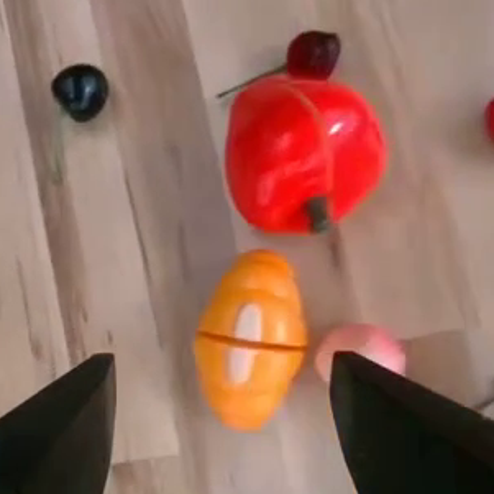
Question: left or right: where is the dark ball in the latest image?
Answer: left

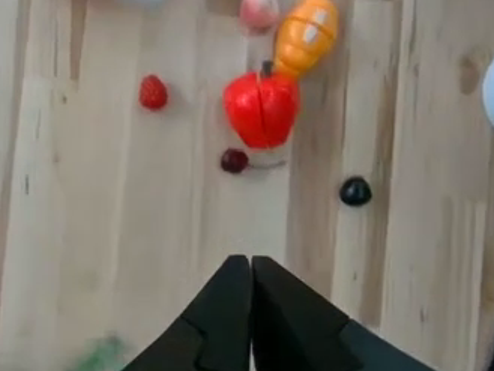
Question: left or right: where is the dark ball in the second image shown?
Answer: right

